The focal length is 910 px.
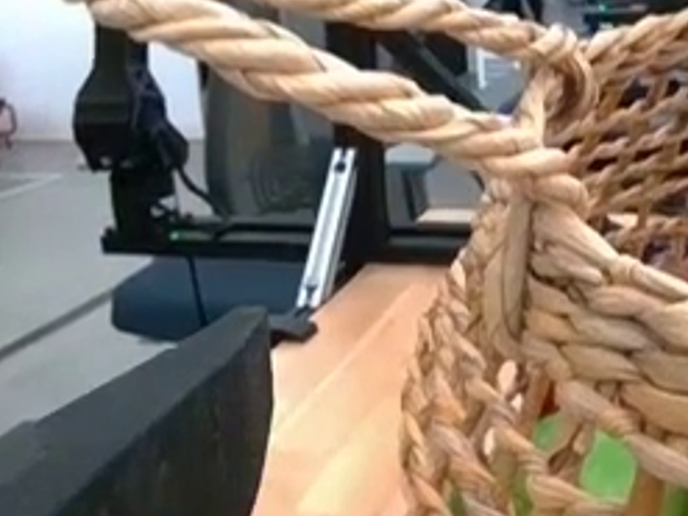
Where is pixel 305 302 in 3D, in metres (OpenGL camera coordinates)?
(-0.028, -0.034, -0.744)

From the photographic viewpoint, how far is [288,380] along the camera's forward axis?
0.627 metres

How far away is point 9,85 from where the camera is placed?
5.128 metres

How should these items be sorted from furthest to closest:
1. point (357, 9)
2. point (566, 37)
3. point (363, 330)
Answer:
1. point (363, 330)
2. point (566, 37)
3. point (357, 9)

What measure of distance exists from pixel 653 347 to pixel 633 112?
189mm

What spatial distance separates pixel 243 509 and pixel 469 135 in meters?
0.090

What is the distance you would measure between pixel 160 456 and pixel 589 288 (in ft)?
0.369

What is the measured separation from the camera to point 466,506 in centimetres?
23.1

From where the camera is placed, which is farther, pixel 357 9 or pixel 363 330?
pixel 363 330

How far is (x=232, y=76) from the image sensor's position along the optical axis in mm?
156

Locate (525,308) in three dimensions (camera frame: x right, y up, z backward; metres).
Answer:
(0.040, -0.011, -0.195)

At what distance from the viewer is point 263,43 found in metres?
0.155

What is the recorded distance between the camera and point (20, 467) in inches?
2.78

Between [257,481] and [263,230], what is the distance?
0.817 m

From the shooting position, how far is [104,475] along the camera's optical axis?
70 mm

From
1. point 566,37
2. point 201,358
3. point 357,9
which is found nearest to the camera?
point 201,358

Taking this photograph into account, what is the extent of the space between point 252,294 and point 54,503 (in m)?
0.960

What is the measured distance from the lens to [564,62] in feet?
0.893

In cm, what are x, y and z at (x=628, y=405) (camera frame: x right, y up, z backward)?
(5.3, -2.8, -16.5)

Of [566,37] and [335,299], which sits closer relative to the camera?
[566,37]

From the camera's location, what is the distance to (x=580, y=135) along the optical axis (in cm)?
32.5

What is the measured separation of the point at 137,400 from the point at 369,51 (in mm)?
715
